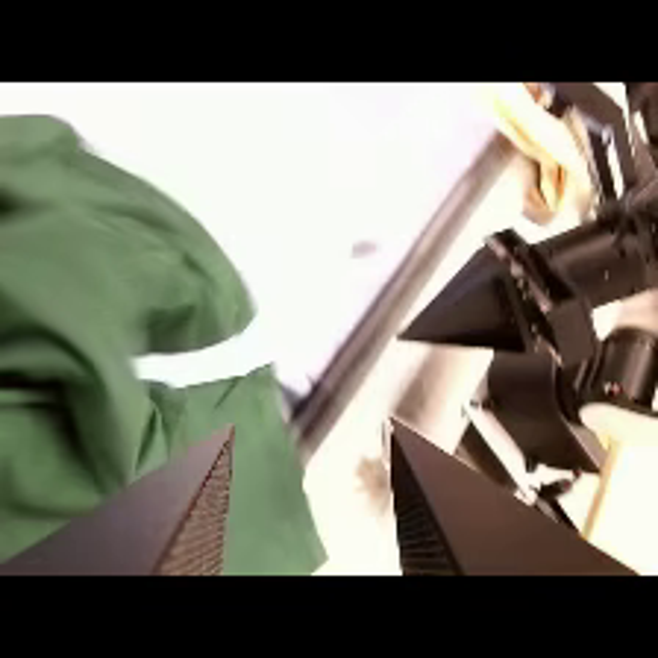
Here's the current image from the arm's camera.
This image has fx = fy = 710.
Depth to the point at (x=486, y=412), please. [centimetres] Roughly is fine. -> 70 cm
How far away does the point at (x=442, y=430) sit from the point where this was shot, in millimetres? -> 660 mm
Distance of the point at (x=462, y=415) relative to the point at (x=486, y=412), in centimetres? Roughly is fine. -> 4 cm
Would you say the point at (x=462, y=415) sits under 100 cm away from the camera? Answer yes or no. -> Yes
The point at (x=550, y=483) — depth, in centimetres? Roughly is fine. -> 73 cm
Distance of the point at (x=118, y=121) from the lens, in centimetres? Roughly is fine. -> 47 cm
